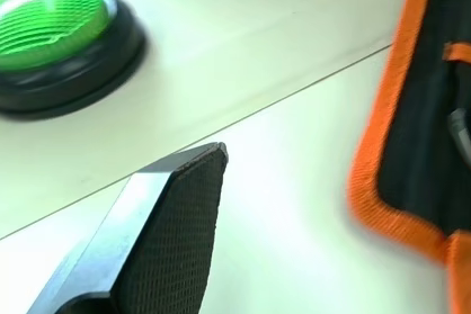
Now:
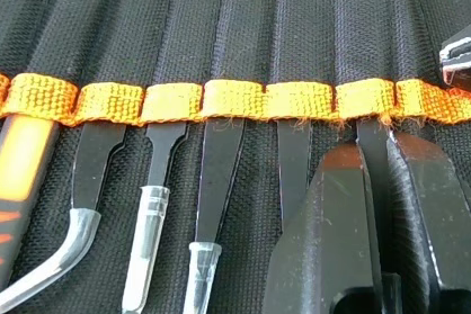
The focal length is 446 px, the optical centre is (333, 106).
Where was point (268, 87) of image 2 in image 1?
out of view
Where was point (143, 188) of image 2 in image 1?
out of view
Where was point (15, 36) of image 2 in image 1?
out of view
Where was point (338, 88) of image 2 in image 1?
out of view
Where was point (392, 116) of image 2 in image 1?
out of view
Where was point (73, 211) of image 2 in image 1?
out of view
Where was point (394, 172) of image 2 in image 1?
out of view
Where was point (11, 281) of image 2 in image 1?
out of view
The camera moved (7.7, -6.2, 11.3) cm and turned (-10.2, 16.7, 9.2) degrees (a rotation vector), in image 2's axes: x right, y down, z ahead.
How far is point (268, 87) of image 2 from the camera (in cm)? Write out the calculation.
Match in image 1: out of view, so can't triangulate
Estimated depth ≈ 11.1 cm
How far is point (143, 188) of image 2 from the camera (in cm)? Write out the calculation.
Match in image 1: out of view, so can't triangulate
Estimated depth ≈ 9.6 cm
